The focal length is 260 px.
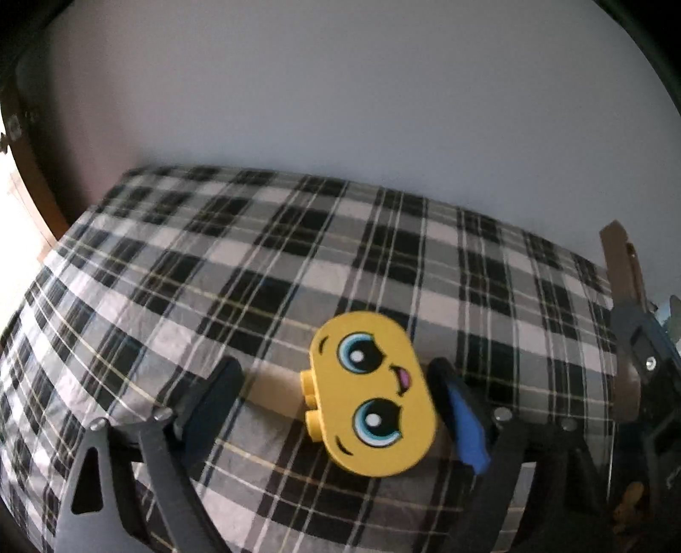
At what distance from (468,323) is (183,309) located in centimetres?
16.7

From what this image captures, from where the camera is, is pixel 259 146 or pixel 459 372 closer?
pixel 459 372

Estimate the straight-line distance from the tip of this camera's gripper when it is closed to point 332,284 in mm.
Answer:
43

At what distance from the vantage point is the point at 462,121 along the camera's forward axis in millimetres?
148

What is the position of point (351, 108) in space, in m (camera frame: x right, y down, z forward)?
(0.015, -0.145, 0.170)

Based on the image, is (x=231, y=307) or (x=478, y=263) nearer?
(x=231, y=307)

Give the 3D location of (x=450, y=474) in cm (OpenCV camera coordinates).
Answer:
(5.3, 8.2, 8.6)

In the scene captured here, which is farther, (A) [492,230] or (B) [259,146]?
(B) [259,146]

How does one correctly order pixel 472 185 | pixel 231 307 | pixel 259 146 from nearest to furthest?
pixel 231 307, pixel 472 185, pixel 259 146

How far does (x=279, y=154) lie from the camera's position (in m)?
0.221

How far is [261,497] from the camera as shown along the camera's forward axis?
81mm

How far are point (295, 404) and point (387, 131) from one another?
0.660 ft

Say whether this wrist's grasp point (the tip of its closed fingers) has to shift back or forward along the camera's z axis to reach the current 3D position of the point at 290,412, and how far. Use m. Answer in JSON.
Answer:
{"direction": "back", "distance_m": 0.025}

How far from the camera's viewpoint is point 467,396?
7.7 centimetres

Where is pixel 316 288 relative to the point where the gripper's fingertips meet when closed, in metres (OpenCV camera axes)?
(-0.009, -0.037, 0.017)

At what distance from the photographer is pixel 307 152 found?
213 mm

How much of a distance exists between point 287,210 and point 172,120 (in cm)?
19.9

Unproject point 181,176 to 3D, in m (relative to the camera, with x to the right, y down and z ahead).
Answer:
(-0.170, -0.130, 0.237)

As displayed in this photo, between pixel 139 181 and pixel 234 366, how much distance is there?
30.5 cm

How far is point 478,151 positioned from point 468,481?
22.0cm

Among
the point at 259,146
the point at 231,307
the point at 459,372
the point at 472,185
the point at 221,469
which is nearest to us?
the point at 221,469

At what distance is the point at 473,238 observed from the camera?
18.0cm

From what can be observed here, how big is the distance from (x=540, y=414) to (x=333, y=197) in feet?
0.705

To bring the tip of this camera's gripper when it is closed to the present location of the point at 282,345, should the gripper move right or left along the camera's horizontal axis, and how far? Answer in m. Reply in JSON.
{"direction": "left", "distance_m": 0.025}

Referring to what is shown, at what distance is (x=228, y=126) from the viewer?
0.207 m

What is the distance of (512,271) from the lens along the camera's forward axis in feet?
0.528

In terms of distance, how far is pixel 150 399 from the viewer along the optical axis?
102mm
